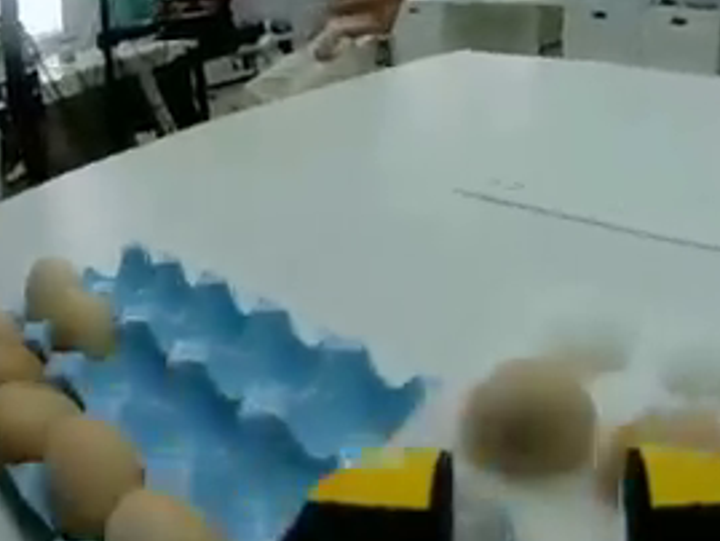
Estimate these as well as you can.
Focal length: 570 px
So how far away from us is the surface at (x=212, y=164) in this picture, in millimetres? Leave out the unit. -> 581
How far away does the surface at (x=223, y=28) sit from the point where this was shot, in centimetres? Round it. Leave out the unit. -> 244
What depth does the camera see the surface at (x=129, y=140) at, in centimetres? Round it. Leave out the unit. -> 209
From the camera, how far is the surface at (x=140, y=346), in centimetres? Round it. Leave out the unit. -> 25
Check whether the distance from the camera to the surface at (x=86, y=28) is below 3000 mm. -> no
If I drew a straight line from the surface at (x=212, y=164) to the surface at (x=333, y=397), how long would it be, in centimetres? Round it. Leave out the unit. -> 42
